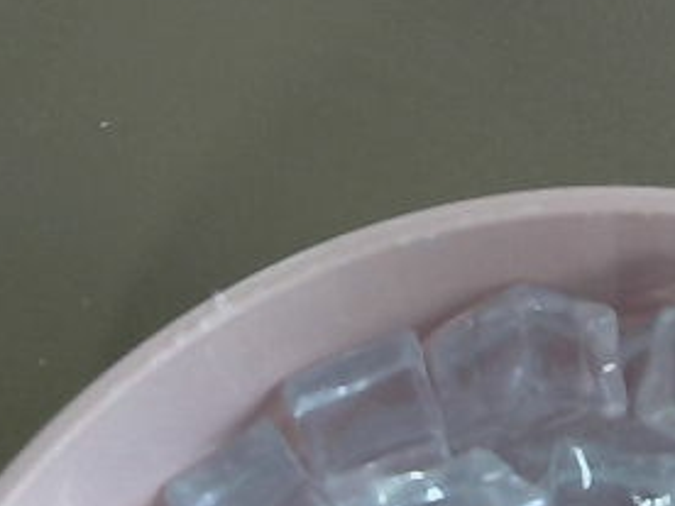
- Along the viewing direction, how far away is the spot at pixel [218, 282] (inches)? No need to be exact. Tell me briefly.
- Maybe 10 in.
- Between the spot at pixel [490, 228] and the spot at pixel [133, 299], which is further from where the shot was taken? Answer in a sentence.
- That's the spot at pixel [133, 299].
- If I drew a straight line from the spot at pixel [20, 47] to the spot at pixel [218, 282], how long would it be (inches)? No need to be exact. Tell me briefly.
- Best guess: 3 in.
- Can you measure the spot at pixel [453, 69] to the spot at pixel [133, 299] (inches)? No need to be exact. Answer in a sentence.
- That's roughly 3 in.
